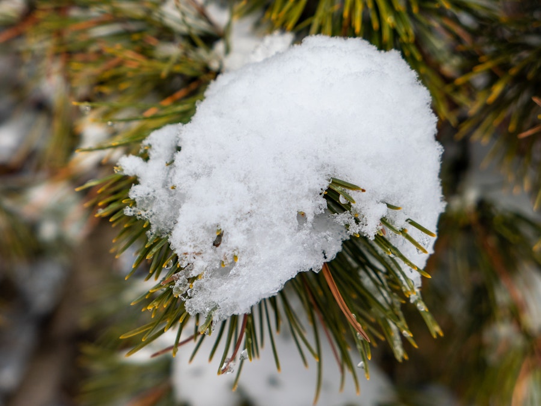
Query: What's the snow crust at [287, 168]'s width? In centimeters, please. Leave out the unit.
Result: 8.5
